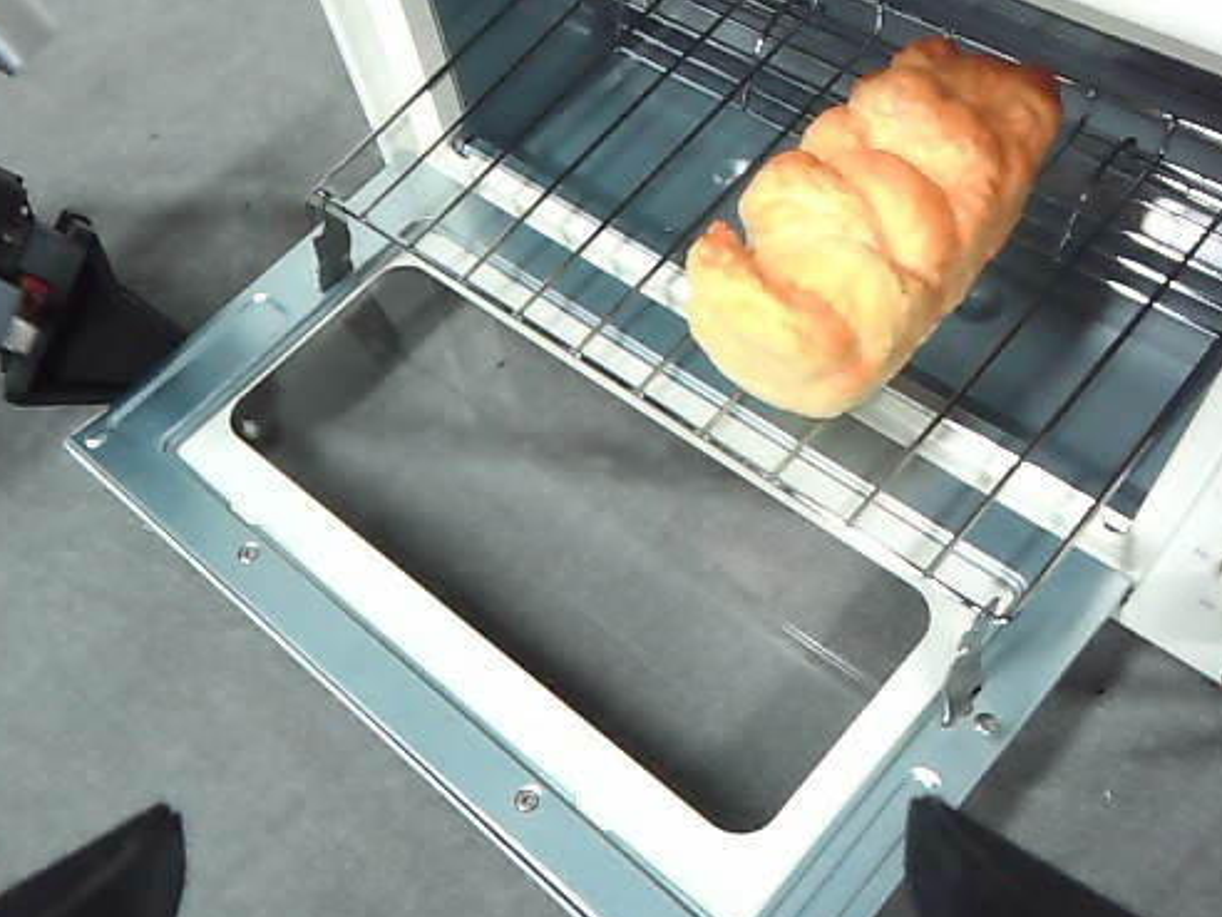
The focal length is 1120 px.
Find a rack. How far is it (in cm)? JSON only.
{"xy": [1156, 234], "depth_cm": 35.6}
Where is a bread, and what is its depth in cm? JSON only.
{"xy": [875, 222], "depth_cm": 26.0}
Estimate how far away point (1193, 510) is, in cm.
25.8
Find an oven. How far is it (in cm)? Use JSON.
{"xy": [681, 627], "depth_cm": 36.4}
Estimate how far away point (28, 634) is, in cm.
40.4
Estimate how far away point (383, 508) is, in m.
0.404
